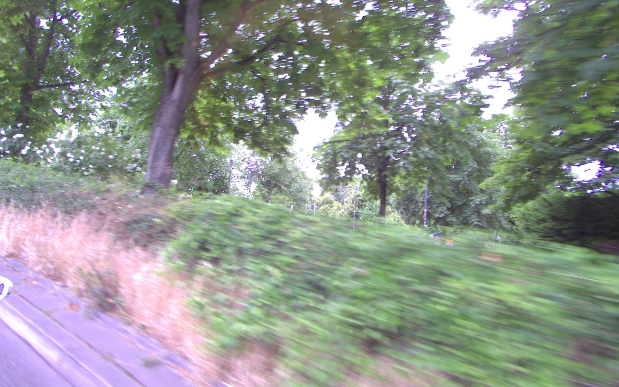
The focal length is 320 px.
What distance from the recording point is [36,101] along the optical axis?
337 inches

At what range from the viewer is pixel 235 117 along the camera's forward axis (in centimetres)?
851

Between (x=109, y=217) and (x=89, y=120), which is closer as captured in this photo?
(x=109, y=217)

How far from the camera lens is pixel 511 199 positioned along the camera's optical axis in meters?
10.4

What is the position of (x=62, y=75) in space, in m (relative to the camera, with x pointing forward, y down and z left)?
(8.65, -3.32, 6.75)

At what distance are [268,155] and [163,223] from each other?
540 centimetres

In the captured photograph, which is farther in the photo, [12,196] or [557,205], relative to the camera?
[557,205]

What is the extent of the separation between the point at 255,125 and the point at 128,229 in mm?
5253

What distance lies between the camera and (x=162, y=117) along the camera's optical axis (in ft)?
17.2

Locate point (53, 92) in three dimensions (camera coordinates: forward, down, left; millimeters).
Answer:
(8826, -2942, 7154)

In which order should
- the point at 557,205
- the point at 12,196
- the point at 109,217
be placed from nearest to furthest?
the point at 109,217
the point at 12,196
the point at 557,205

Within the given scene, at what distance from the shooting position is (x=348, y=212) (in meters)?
42.6

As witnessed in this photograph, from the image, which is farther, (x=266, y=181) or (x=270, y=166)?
(x=266, y=181)

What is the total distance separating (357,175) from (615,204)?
7.65m

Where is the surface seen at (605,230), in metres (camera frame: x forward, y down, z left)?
(9.54, 0.82, -8.83)

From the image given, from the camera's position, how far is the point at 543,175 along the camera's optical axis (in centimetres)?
1138

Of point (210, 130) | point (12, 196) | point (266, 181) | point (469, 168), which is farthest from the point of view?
point (266, 181)

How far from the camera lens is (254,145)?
815cm

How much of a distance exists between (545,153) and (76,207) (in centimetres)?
1114

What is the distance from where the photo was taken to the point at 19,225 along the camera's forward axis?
4.86m

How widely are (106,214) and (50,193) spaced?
130cm

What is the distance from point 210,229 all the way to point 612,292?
1296cm

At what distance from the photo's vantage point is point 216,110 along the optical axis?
828 centimetres
